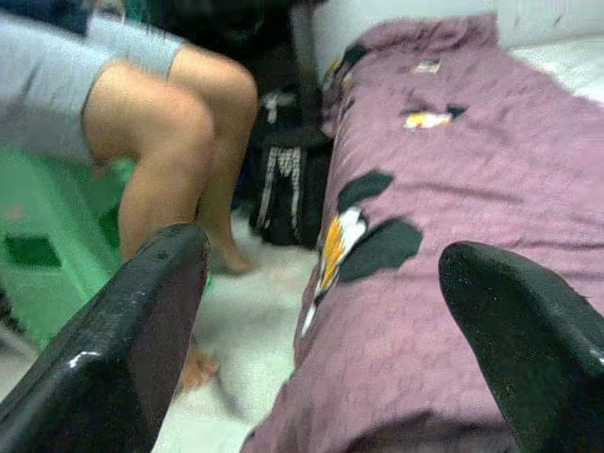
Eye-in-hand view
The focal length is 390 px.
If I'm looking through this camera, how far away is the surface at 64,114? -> 53.7 centimeters
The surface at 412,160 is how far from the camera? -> 54.6 centimeters
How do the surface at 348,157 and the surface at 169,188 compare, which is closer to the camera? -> the surface at 169,188
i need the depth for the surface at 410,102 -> 83.4 centimeters
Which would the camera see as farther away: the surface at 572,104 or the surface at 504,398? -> the surface at 572,104
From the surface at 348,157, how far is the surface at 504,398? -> 59.9 centimeters
